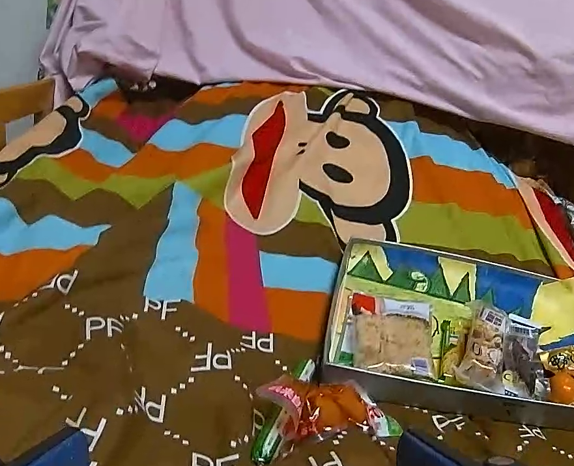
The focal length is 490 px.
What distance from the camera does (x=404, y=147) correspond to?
0.781 metres

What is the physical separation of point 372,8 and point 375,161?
343mm

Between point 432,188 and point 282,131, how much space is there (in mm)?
246

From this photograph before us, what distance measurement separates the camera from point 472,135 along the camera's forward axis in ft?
2.835

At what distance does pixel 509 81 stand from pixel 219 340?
0.729 m

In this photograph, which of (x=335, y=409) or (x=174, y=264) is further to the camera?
(x=174, y=264)

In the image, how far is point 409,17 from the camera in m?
0.842

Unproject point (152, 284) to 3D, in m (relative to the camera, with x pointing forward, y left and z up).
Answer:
(0.436, 0.124, -0.047)

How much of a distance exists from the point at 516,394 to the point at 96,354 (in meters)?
0.385

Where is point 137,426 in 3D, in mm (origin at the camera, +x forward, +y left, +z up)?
(290, 99, -126)

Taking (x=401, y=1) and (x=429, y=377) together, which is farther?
(x=401, y=1)

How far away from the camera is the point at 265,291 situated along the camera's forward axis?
51.8 cm

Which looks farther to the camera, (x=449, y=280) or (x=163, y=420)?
(x=449, y=280)

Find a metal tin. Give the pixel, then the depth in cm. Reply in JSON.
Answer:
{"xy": [487, 404], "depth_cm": 39.7}

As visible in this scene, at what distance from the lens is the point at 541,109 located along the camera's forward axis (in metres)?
0.808

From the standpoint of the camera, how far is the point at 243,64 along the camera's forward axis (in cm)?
88.9

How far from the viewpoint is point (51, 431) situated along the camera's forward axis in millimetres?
241

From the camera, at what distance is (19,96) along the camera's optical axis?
2.254ft
